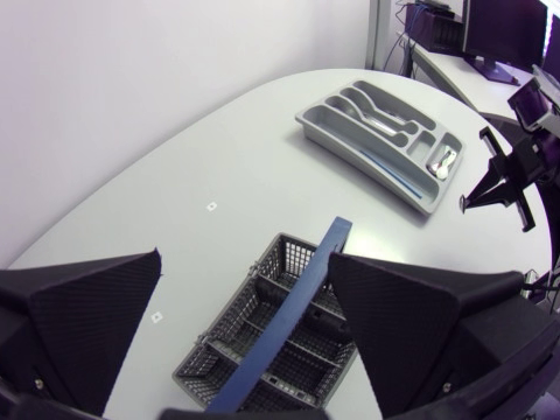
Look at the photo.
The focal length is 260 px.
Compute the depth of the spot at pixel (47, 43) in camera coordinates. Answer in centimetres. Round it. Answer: That's 27 centimetres.
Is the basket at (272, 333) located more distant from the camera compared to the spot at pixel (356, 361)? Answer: no
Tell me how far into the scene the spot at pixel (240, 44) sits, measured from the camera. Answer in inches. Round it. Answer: Approximately 25 inches.
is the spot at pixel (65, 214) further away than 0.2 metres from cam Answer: yes
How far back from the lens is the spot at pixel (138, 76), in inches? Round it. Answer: 19 inches, roughly.
